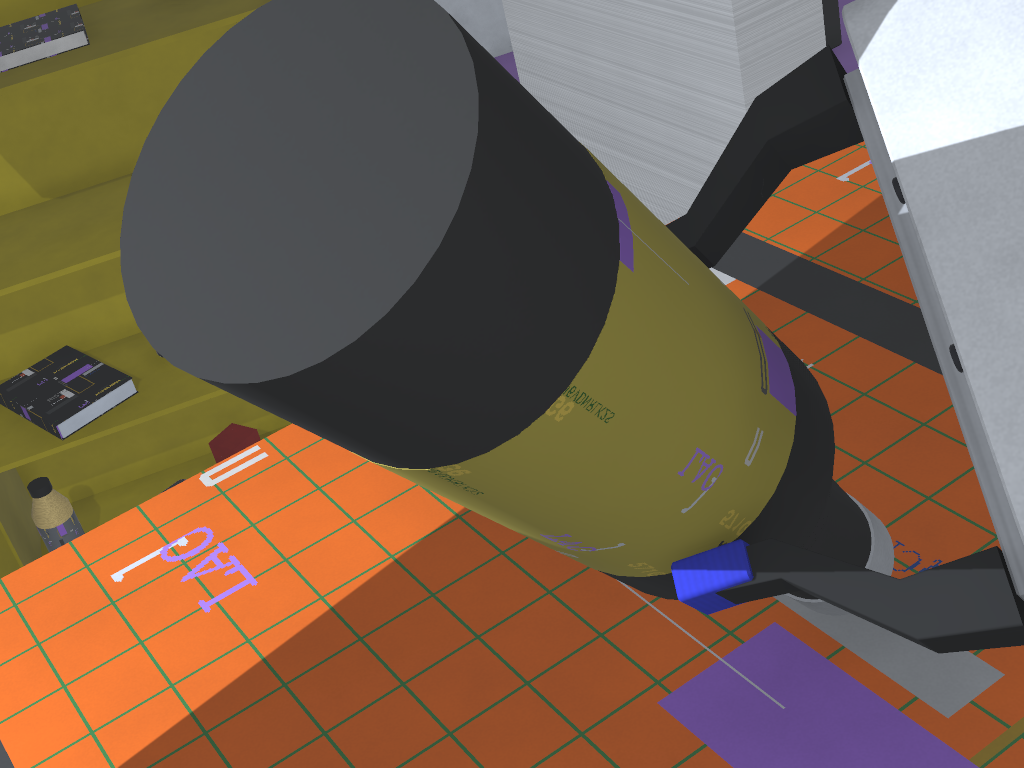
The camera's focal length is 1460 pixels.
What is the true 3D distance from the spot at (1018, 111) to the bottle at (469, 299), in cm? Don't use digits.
eleven centimetres
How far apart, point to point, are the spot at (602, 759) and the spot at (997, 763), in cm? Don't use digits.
ten centimetres
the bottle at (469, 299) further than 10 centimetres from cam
yes
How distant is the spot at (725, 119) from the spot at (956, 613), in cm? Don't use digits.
one hundred five centimetres
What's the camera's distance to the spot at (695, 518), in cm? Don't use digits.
twenty-six centimetres
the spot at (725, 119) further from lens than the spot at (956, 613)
yes
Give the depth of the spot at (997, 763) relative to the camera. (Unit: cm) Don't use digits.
thirty-four centimetres
